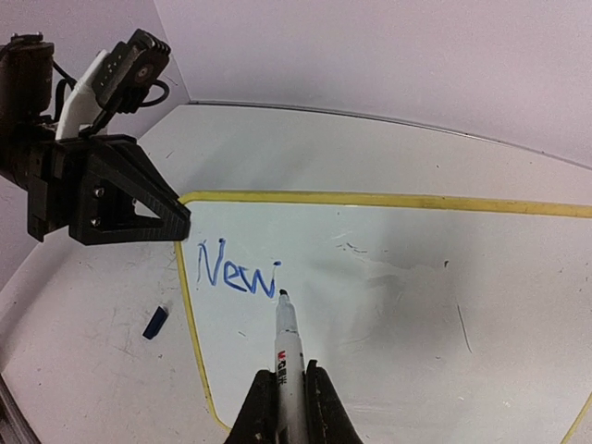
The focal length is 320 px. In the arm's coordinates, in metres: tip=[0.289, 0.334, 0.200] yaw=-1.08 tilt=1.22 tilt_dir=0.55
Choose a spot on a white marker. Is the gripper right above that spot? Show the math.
White marker: at (292, 432)
Where the gripper would land: (335, 437)
Error right in the image ≈ 0.004 m
Error up in the image ≈ -0.019 m
Image right, in the arm's axes = (cos(yaw), sin(yaw)) = (cos(-1.08), sin(-1.08)) = (0.471, -0.882)
Image up, in the arm's axes = (-sin(yaw), cos(yaw)) = (0.882, 0.471)
Move = error right * image right + error up * image up = 0.004 * (0.471, -0.882) + (-0.019) * (0.882, 0.471) = (-0.015, -0.012) m
Target = tip + move = (0.289, 0.334) + (-0.015, -0.012) = (0.274, 0.322) m
Length of the move = sqrt((-0.015)^2 + (-0.012)^2) = 0.019 m
Lined up (within 0.02 m)? 0.019 < 0.02, so yes
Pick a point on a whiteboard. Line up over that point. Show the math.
Whiteboard: at (440, 318)
Where the gripper would land: (335, 437)
Error right in the image ≈ 0.071 m
Error up in the image ≈ 0.041 m
Image right, in the arm's axes = (cos(yaw), sin(yaw)) = (cos(-1.08), sin(-1.08)) = (0.471, -0.882)
Image up, in the arm's axes = (-sin(yaw), cos(yaw)) = (0.882, 0.471)
Move = error right * image right + error up * image up = 0.071 * (0.471, -0.882) + 0.041 * (0.882, 0.471) = (0.070, -0.043) m
Target = tip + move = (0.289, 0.334) + (0.070, -0.043) = (0.359, 0.291) m
Length of the move = sqrt(0.070^2 + (-0.043)^2) = 0.082 m
Lined up before the move (within 0.02 m)? 0.082 >= 0.02, so no
